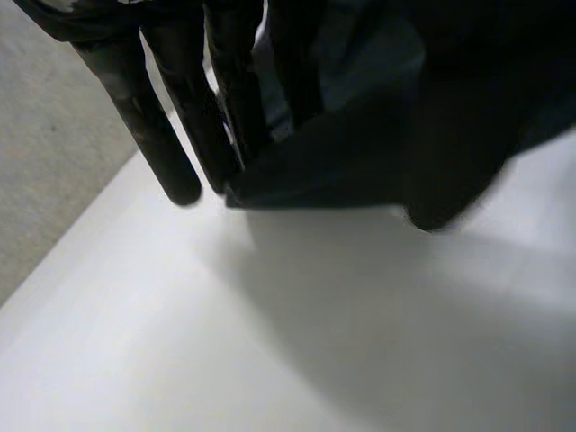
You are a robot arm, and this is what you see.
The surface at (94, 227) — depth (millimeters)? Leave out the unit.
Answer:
443
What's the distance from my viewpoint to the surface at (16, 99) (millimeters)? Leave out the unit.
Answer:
452
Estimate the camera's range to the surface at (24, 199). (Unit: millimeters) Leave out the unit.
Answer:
479
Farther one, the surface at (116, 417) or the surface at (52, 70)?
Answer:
surface at (52, 70)
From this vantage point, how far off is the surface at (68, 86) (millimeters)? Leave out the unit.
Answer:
481
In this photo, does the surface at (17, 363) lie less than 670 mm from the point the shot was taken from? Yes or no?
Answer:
Yes
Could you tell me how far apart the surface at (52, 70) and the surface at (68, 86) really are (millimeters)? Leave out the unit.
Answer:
25
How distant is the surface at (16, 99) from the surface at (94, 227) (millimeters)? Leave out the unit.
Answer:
196
